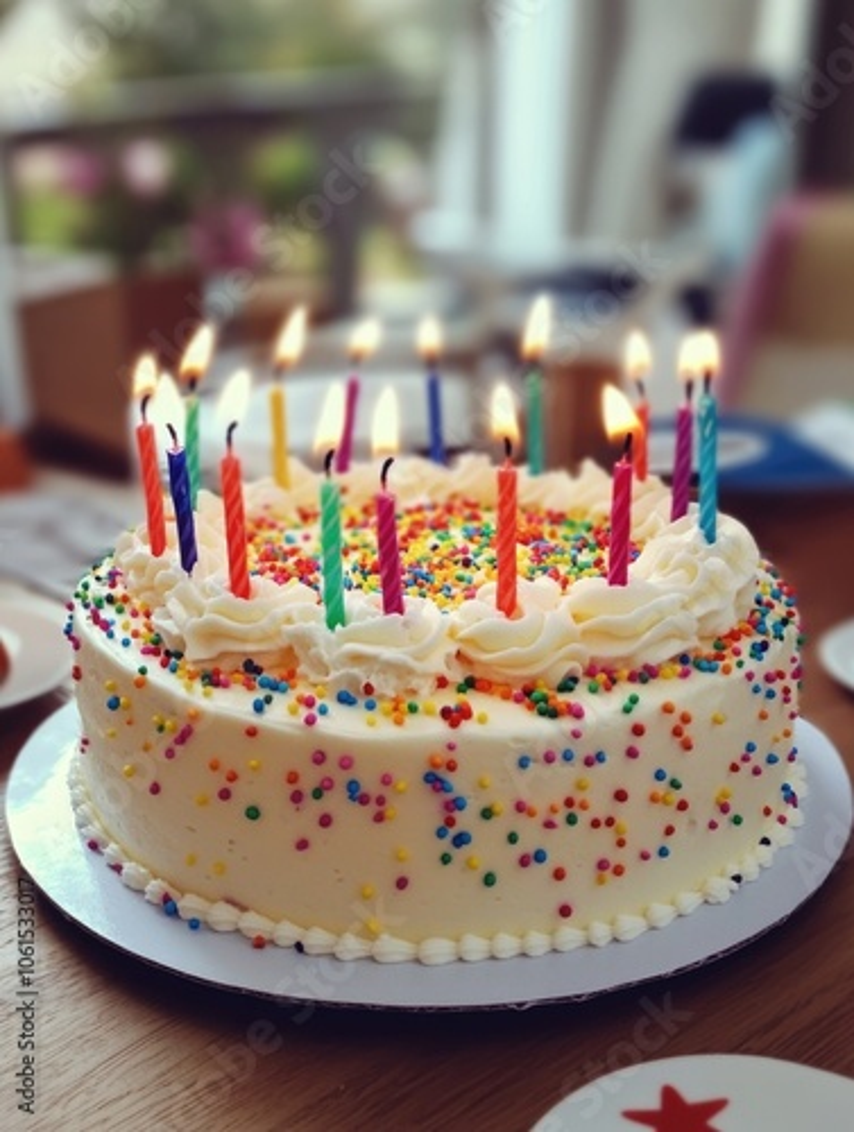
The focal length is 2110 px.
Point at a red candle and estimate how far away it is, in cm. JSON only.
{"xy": [234, 483], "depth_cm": 64.1}
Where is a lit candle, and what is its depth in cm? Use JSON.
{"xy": [506, 501], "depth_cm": 63.0}
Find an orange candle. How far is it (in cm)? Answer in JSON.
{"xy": [150, 456], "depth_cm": 67.3}
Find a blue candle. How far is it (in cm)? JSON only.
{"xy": [707, 438], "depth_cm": 67.2}
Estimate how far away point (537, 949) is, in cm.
61.2
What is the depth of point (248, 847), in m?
0.618
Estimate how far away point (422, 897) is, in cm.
61.2
